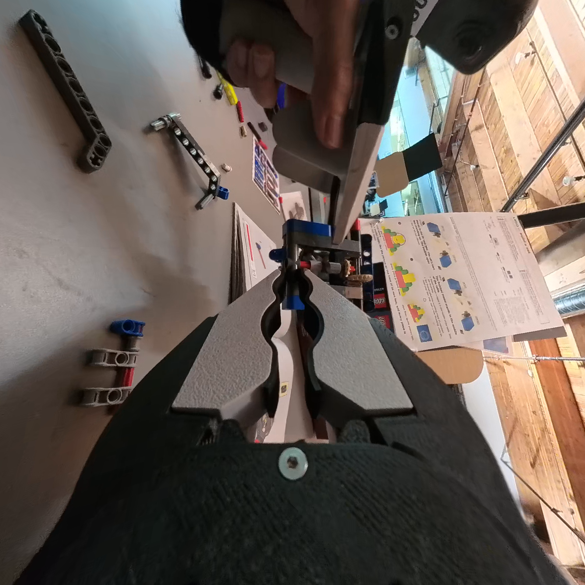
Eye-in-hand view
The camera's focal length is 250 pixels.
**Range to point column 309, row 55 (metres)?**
0.139 m or so.

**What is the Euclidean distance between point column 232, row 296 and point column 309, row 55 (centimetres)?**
Estimated: 18.0 cm.

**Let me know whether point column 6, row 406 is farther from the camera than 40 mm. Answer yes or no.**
yes

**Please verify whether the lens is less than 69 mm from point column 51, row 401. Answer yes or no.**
no

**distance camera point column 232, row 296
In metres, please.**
Its depth is about 0.234 m.

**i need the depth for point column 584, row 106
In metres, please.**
Somewhere near 2.527 m.

